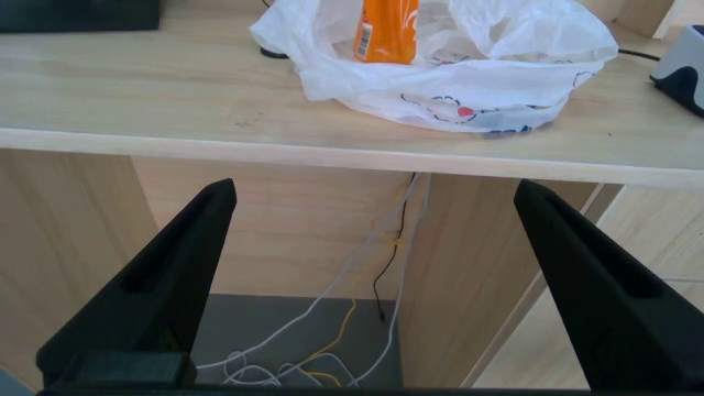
distance camera the surface at [645, 168]
29.8 centimetres
In this picture, how far from the camera is the surface at [626, 287]?
8.8 centimetres
How far is the surface at [289, 373] located from the surface at [312, 299]?
24.0 centimetres
Report the depth value at the surface at [289, 373].
105.0 centimetres
Which one's nearer, the surface at [528, 83] or the surface at [592, 254]?
the surface at [592, 254]
